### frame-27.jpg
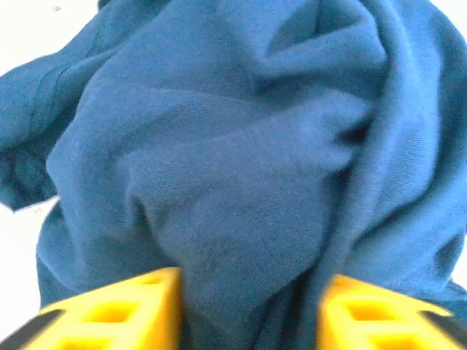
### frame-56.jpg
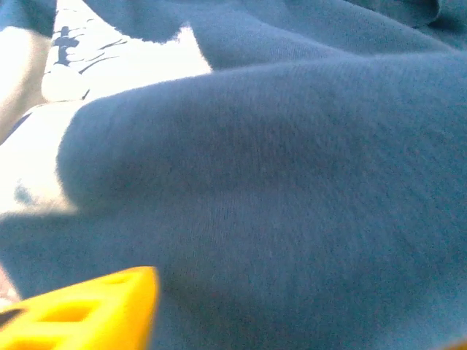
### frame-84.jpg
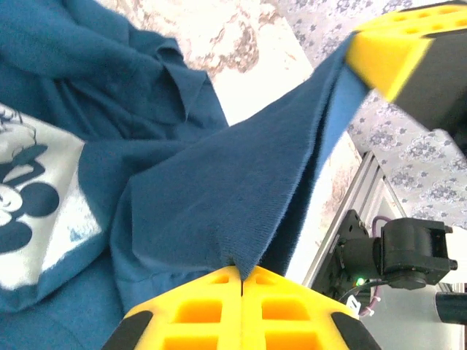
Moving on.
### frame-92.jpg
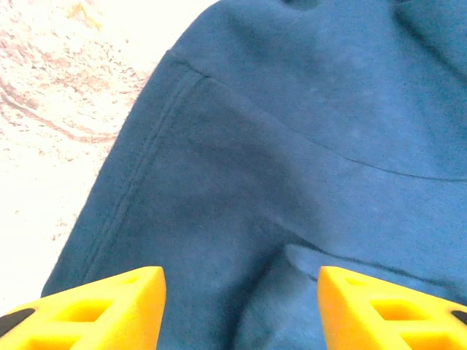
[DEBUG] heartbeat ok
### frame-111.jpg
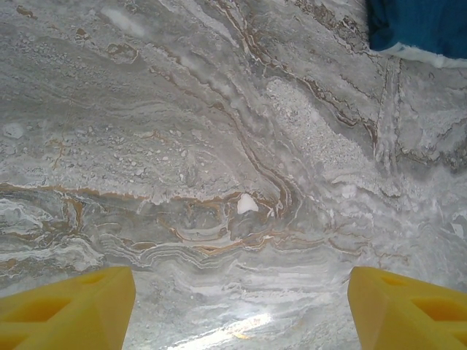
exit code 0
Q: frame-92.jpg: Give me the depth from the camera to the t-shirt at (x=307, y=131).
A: around 5.0 inches
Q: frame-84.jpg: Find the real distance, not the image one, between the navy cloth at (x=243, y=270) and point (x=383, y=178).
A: around 27.3 inches
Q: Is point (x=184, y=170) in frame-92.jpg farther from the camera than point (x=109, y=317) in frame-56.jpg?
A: yes
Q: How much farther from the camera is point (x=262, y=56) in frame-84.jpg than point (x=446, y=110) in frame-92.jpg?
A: 13.1 inches
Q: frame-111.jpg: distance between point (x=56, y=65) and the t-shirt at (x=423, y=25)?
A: around 15.9 inches
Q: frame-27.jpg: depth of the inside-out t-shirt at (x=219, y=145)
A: around 2.9 inches
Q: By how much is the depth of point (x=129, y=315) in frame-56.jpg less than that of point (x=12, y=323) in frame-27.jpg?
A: 3.8 inches
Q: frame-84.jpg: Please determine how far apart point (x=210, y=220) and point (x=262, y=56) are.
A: around 16.6 inches
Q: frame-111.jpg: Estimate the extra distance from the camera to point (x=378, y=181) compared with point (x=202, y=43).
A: around 3.6 inches
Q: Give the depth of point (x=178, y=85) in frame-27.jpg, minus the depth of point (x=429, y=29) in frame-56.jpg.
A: -4.9 inches
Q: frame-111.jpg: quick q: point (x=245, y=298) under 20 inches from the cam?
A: yes
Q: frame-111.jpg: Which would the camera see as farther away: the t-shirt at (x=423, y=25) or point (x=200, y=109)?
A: the t-shirt at (x=423, y=25)
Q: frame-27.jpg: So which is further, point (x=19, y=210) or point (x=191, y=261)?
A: point (x=19, y=210)
